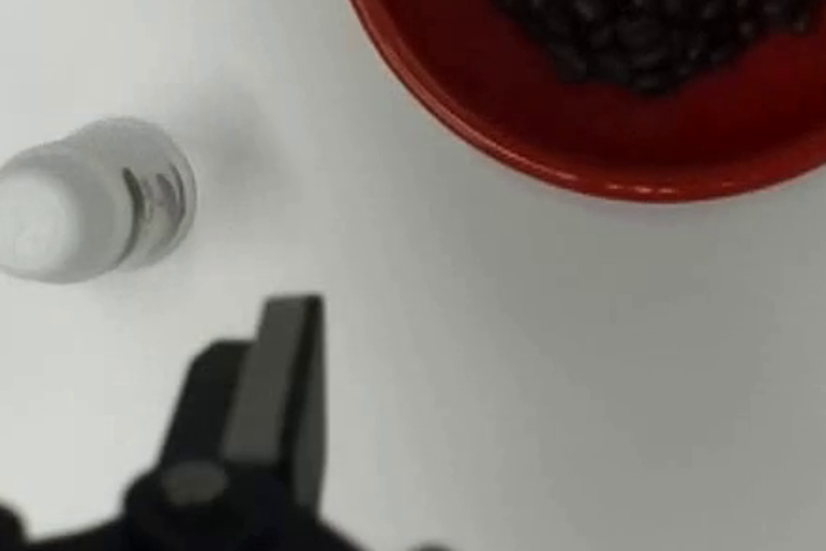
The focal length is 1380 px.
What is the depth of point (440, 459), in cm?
40.3
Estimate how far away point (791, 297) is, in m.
0.384
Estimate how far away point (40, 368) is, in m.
0.418
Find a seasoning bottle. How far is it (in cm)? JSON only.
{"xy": [87, 200], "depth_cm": 32.3}
